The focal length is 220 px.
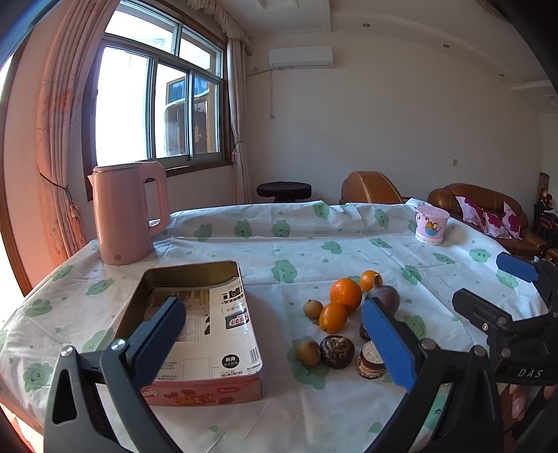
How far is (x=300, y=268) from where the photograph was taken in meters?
0.376

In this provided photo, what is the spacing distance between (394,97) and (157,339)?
117.40 inches

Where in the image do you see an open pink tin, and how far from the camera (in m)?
(195,335), 0.230 m

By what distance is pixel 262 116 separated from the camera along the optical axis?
2.372 metres

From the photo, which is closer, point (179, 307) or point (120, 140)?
point (179, 307)

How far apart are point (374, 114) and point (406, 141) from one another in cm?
52.7

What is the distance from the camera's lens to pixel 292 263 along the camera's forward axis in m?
0.394

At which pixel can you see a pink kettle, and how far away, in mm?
[127, 211], 373 mm

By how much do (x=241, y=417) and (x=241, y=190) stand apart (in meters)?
2.442

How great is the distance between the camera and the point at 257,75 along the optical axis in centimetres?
216.6

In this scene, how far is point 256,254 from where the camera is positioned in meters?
0.426

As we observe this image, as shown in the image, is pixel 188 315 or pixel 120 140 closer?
pixel 188 315

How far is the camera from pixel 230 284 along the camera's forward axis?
321mm

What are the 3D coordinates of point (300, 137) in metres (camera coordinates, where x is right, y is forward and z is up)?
(0.336, 2.383, 1.238)

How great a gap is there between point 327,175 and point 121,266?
2.482 meters

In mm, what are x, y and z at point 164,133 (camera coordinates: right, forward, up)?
(-877, 1419, 855)

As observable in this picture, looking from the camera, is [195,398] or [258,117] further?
[258,117]

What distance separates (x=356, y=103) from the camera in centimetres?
205.7

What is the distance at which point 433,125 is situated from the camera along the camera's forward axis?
1.862m
